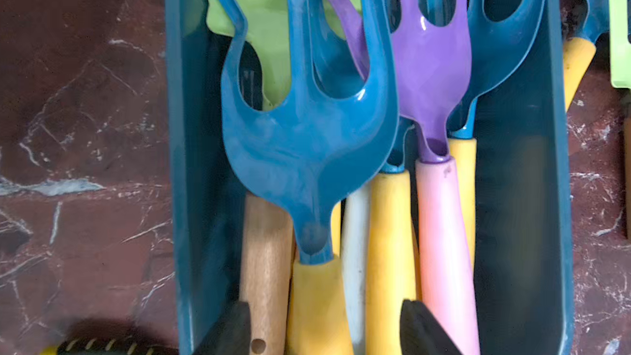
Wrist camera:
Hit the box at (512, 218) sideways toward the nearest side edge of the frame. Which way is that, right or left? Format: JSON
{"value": "right"}
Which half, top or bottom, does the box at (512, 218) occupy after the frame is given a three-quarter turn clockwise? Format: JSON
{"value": "top"}
